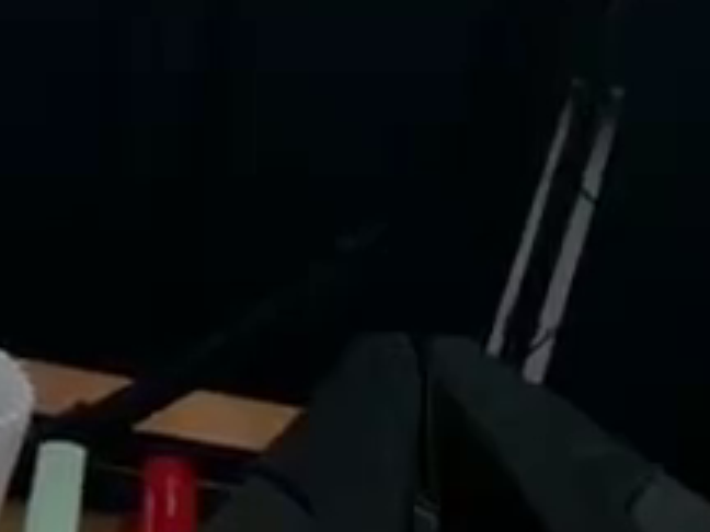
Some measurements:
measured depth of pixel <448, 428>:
9.1 centimetres
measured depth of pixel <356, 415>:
8.5 centimetres
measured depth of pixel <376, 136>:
97.9 centimetres
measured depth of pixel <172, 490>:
62.9 centimetres
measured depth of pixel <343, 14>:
94.5 centimetres
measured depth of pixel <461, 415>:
8.9 centimetres
